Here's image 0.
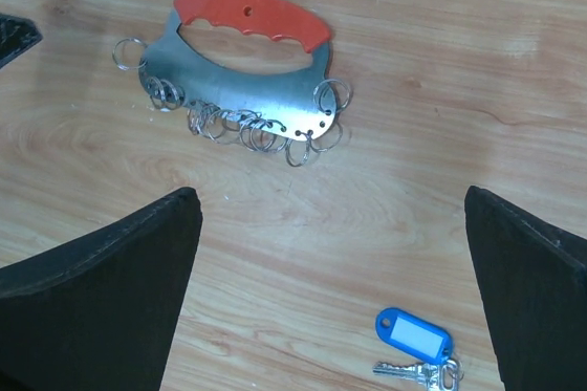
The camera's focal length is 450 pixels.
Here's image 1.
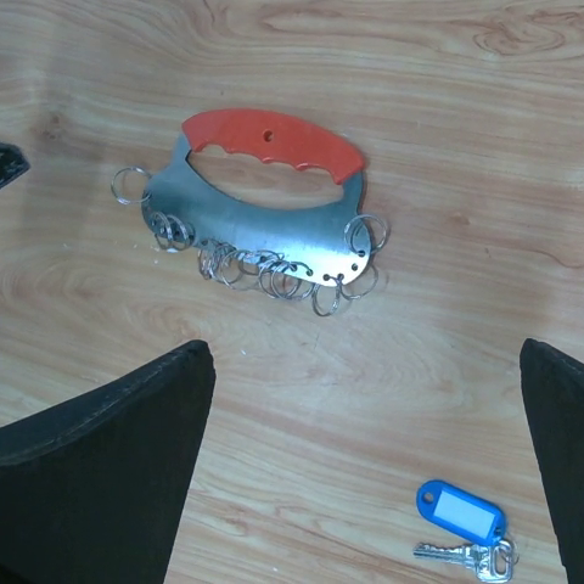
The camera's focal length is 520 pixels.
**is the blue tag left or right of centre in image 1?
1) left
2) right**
2

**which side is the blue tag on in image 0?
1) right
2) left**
1

